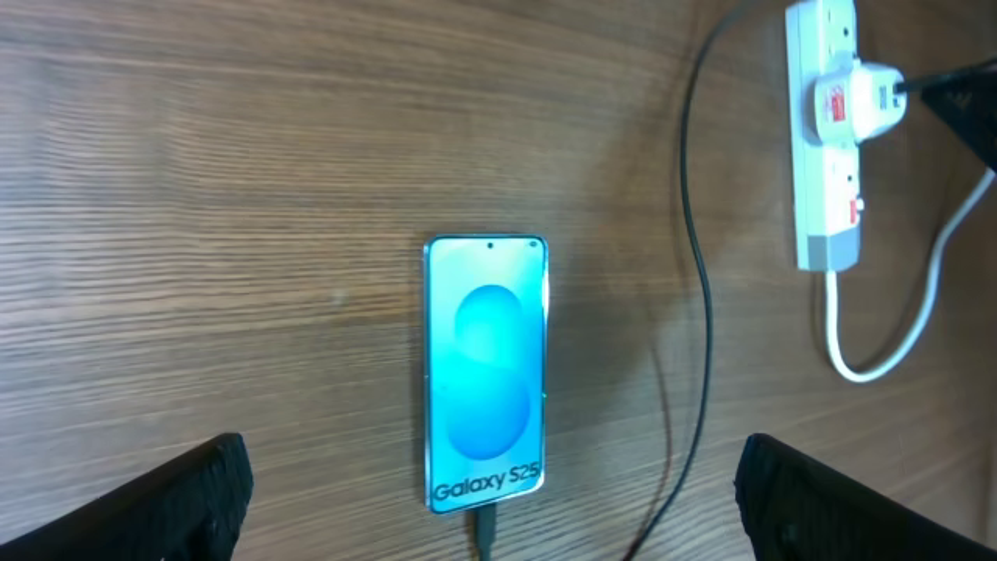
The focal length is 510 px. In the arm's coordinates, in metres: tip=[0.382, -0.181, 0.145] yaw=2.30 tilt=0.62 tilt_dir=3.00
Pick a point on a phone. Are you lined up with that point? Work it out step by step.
Phone: at (486, 270)
Spot straight below the gripper: (332, 332)
Error right in the picture ≈ 0.075 m
Error up in the picture ≈ 0.028 m
Picture right, in the arm's axes = (cos(yaw), sin(yaw)) = (cos(2.30), sin(2.30)) = (-0.666, 0.746)
Picture up, in the arm's axes = (-sin(yaw), cos(yaw)) = (-0.746, -0.666)
Move = error right * picture right + error up * picture up = 0.075 * (-0.666, 0.746) + 0.028 * (-0.746, -0.666) = (-0.071, 0.037) m
Target = tip + move = (0.382, -0.181) + (-0.071, 0.037) = (0.311, -0.144) m
Distance to move = sqrt((-0.071)^2 + 0.037^2) = 0.080 m
Lined up (within 0.02 m)? 0.080 >= 0.02, so no
